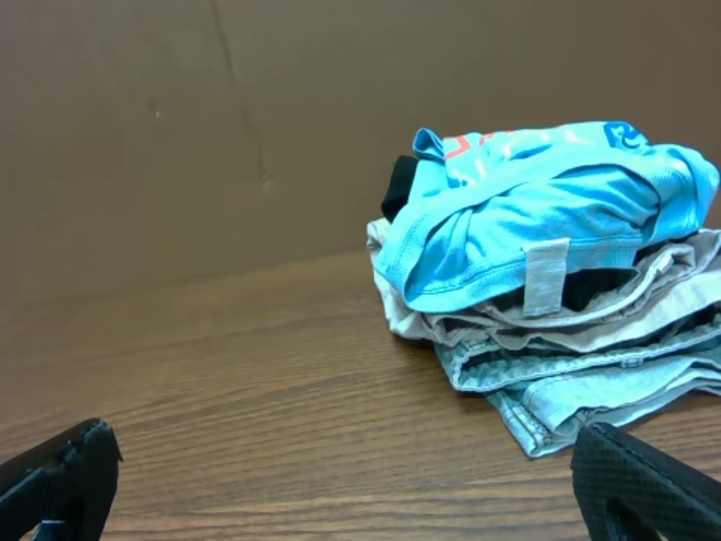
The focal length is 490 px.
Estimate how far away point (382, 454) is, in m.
0.328
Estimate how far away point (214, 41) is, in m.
0.519
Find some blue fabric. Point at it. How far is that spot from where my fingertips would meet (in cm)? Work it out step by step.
Where the fingertips would meet: pixel (343, 447), depth ≈ 9.5 cm
Blue fabric: pixel (577, 182), depth ≈ 30.5 cm
Ahead = object depth - fingertip depth = 30.5 - 9.5 = 21.0 cm
Right of the fingertips ≈ 14.7 cm
Down from the fingertips ≈ -8.9 cm
Distance = √(ahead² + right² + down²) = √(21.0² + 14.7² + (-8.9)²) = 27.1 cm
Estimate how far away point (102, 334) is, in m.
0.578
